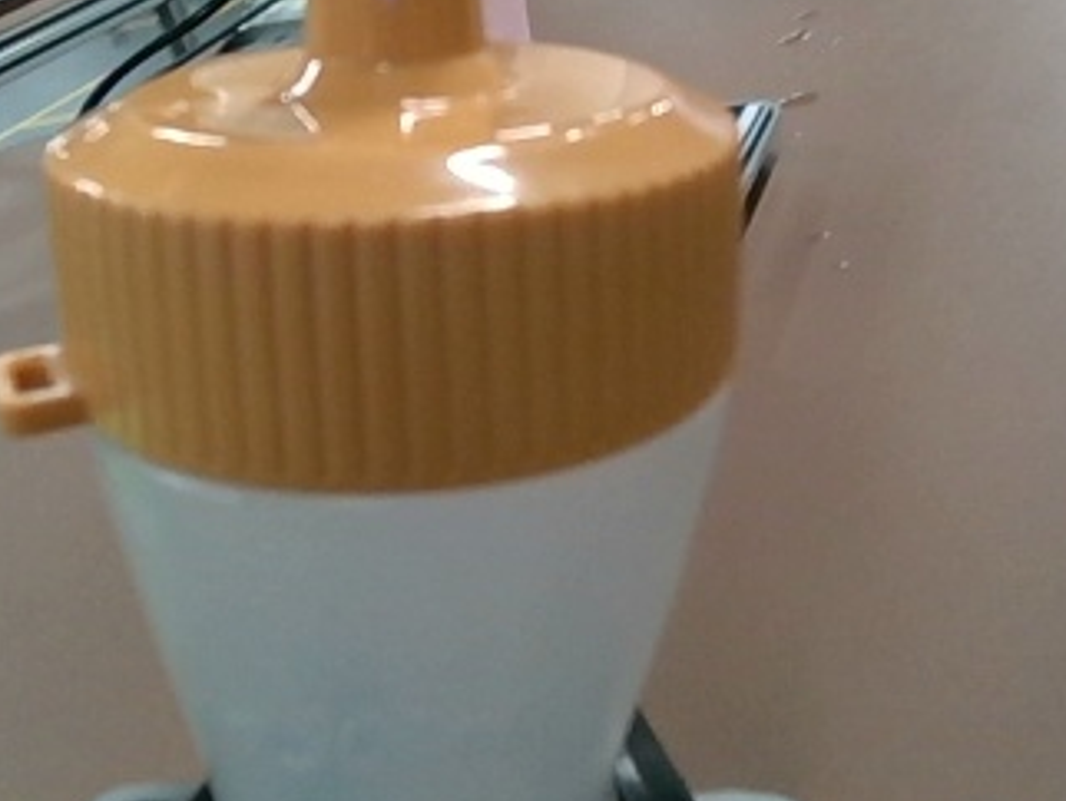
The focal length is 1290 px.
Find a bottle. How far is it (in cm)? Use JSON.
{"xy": [395, 273], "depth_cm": 7.2}
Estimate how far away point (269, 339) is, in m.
0.073
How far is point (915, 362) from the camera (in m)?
0.382
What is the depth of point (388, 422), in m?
0.074
